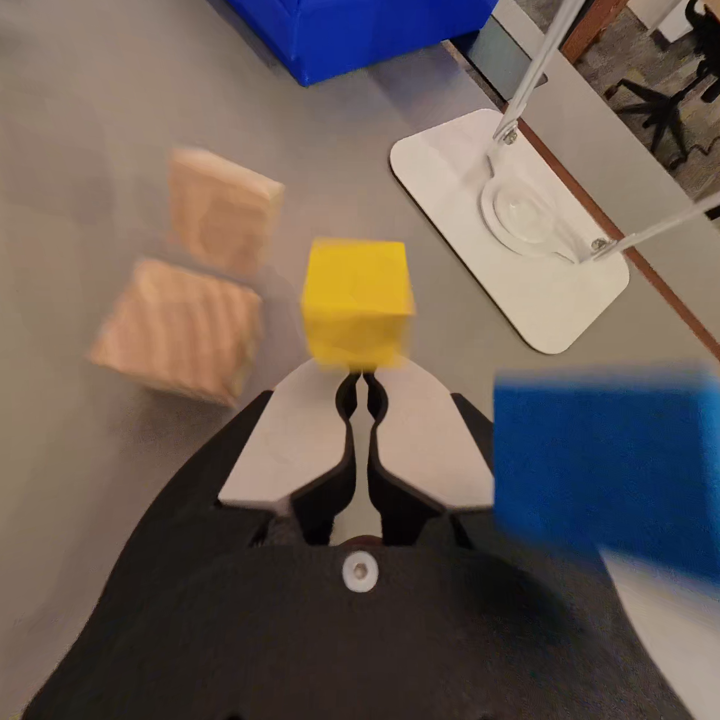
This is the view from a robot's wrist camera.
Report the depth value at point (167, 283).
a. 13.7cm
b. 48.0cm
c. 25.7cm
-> a
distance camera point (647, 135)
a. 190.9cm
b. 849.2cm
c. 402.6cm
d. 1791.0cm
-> a
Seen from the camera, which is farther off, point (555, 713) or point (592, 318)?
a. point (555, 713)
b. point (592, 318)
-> b
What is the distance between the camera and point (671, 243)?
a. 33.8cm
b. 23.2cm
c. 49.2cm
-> a
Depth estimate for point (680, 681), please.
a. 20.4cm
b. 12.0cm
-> a
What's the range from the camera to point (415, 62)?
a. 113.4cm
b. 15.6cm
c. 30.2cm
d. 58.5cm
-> c
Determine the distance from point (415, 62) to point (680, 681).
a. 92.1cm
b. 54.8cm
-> b
